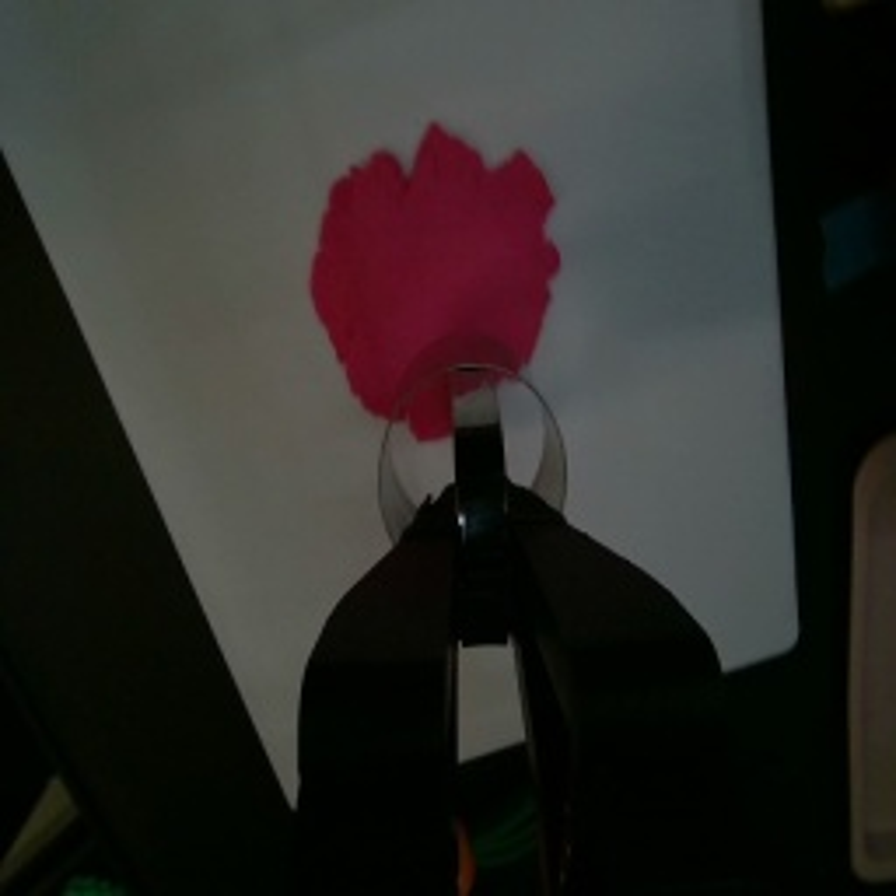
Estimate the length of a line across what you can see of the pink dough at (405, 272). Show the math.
True size ~ 9.2 cm
Edge pixels: (316, 305), (543, 223)
Size in pixels = sqrt((543 - 316)**2 + (305 - 223)**2) = 241 px
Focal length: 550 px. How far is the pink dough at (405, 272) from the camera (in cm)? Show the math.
Depth = focal length * true size / size in pixels = 550 * 9.2 / 241 = 21.0 cm
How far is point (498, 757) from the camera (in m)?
0.29
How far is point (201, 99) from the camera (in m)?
0.20
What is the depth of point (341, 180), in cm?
20.5
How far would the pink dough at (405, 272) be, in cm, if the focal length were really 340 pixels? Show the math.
Depth = focal length * true size / size in pixels = 340 * 9.2 / 241 = 13.0 cm
